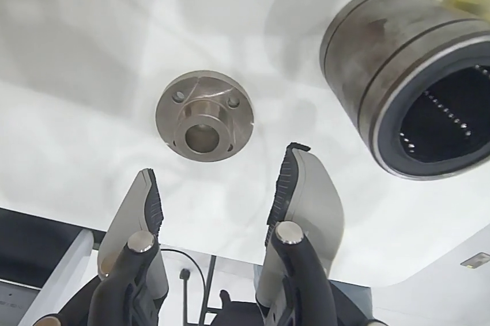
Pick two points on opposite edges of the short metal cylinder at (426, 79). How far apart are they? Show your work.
Actual size ≈ 5.4 cm
Endpoints: (389, 171), (455, 10)
Size in the image = √((455 - 389)² + (171 - 10)²) = 174 px
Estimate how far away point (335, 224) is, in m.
0.10
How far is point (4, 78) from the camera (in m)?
0.16
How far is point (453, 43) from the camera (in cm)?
6.9
